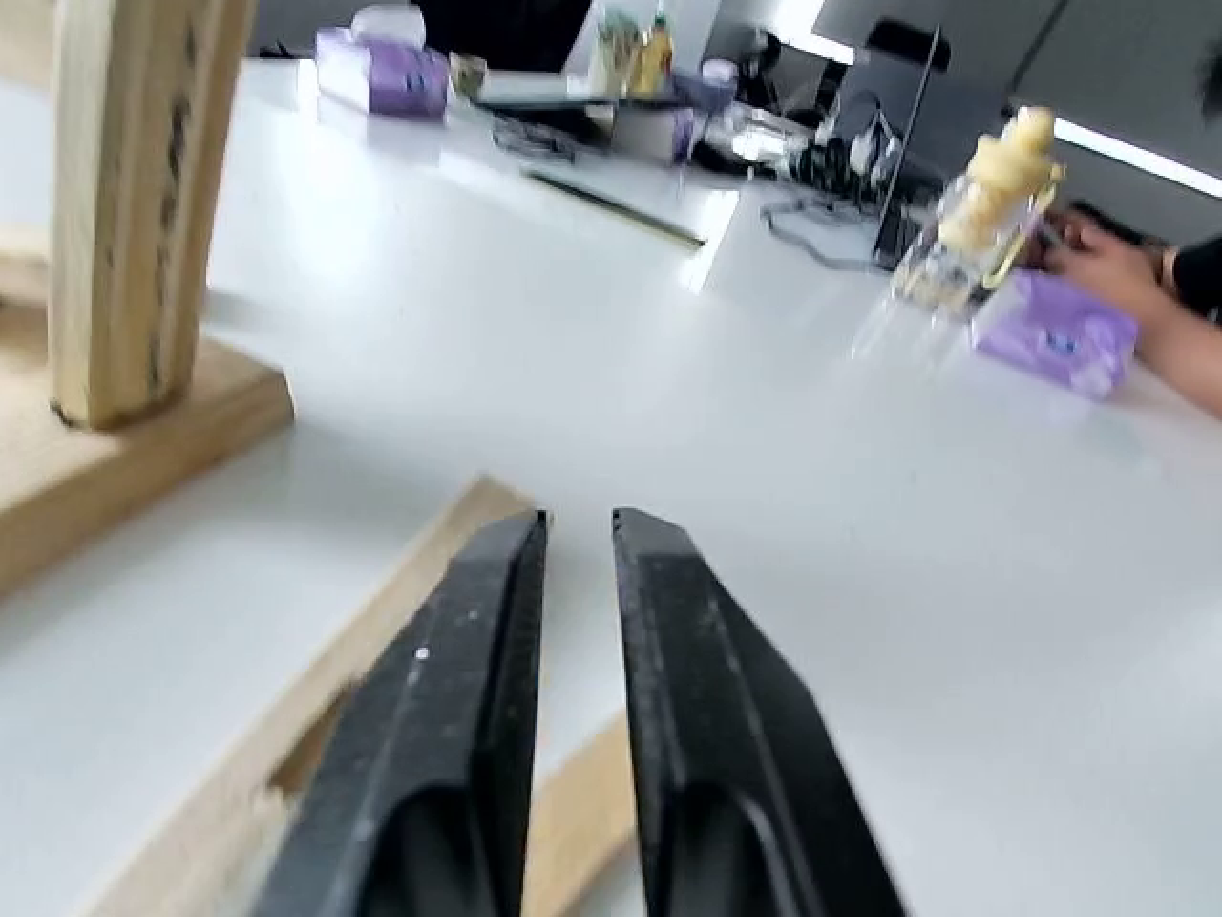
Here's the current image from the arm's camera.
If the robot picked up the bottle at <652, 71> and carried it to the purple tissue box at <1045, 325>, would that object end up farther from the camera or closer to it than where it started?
closer

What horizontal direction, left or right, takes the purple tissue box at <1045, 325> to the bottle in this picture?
left

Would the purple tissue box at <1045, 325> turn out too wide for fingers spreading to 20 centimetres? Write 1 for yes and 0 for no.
0

